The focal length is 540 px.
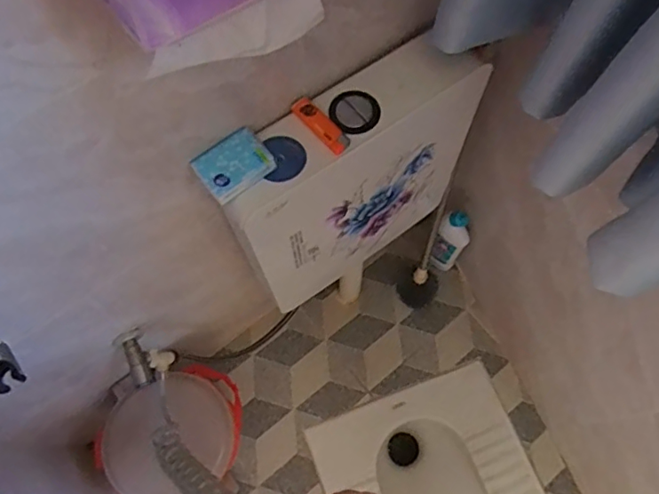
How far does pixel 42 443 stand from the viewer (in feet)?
2.862

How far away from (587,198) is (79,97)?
0.651 metres

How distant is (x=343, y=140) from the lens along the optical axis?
59.5 centimetres

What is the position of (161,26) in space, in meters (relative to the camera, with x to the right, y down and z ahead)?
(-0.094, -0.124, 0.303)

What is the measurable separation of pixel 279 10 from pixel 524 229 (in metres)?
0.668

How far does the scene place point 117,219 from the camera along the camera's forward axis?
564mm

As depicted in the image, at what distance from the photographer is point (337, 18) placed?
1.789ft

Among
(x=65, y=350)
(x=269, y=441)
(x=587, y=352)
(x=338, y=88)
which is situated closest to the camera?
(x=338, y=88)

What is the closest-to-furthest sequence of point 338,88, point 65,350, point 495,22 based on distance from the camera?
point 495,22 < point 338,88 < point 65,350

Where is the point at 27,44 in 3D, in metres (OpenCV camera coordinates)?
(-0.197, -0.132, 0.353)

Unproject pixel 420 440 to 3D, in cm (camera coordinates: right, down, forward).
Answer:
(21.2, 45.0, 125.8)

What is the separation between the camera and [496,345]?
46.20 inches

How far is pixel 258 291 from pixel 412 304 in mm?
354

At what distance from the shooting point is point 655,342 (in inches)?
27.86

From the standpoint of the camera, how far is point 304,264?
0.770 meters

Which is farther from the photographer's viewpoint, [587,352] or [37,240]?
[587,352]

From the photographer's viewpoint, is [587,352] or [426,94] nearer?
[426,94]

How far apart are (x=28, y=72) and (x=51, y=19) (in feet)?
0.135

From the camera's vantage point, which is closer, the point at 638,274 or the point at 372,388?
the point at 638,274

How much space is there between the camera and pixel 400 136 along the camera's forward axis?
2.110ft

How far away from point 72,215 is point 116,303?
0.219 m

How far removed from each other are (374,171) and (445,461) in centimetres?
81.9

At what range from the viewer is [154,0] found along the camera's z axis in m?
0.289
